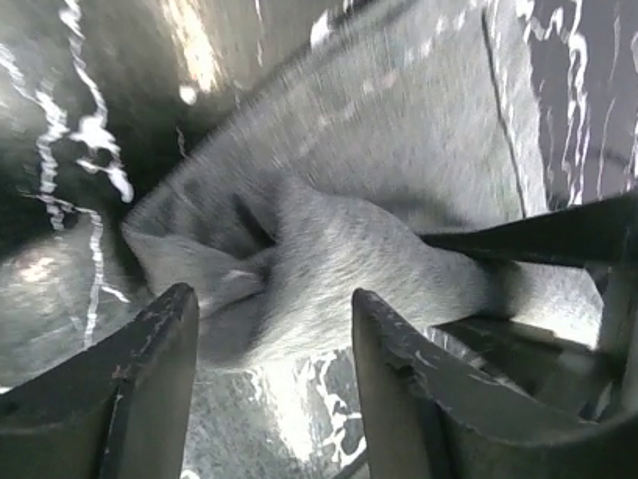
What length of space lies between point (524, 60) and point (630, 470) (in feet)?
0.967

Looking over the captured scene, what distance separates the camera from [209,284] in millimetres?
185

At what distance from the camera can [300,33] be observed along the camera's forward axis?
199mm

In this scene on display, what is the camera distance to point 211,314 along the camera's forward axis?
0.616ft

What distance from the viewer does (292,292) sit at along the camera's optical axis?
0.185 meters

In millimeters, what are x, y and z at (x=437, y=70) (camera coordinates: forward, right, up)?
(256, 49, 71)

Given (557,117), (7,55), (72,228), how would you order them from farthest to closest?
(557,117), (72,228), (7,55)

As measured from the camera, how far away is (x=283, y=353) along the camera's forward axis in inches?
7.48

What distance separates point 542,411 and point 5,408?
6.6 cm

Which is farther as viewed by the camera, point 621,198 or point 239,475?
point 239,475

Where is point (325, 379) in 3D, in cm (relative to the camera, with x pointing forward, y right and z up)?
(26.3, 0.2, -6.0)

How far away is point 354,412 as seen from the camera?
0.286 m

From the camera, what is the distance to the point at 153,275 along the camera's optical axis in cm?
18.1

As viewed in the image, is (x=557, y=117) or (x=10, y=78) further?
(x=557, y=117)

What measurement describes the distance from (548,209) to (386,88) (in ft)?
0.585

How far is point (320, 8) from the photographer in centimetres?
20.2

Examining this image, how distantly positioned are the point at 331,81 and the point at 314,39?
0.017 metres

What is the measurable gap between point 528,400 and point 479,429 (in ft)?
0.072

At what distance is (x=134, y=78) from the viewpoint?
0.163m

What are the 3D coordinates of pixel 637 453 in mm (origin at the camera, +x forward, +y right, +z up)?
(38, 19, -13)

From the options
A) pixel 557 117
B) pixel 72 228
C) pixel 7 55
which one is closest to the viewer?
pixel 7 55

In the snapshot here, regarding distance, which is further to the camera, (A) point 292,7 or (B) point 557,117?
(B) point 557,117

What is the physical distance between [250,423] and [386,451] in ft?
0.479
